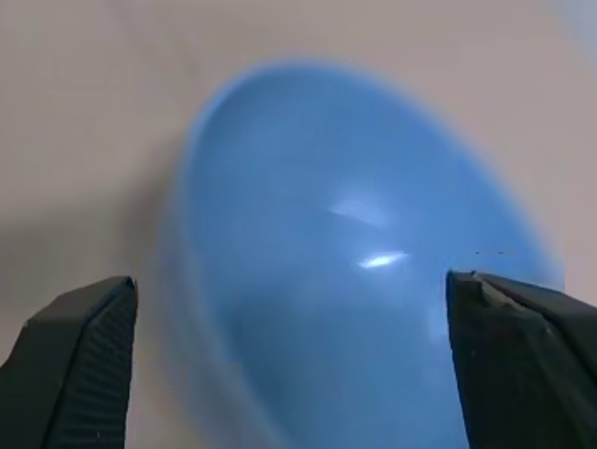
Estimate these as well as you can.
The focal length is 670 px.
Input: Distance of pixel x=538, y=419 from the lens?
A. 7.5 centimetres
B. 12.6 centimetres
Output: A
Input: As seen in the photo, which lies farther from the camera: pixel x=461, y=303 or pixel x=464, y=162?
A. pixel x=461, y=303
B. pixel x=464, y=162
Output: B
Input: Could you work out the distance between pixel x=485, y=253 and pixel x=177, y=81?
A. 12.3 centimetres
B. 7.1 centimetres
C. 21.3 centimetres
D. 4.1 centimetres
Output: A
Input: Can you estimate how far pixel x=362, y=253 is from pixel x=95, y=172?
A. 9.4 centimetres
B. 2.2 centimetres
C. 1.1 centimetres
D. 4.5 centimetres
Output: A
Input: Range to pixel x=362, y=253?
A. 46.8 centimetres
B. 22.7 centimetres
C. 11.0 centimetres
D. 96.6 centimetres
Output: B
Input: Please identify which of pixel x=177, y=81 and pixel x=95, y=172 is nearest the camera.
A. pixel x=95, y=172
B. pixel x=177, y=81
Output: A
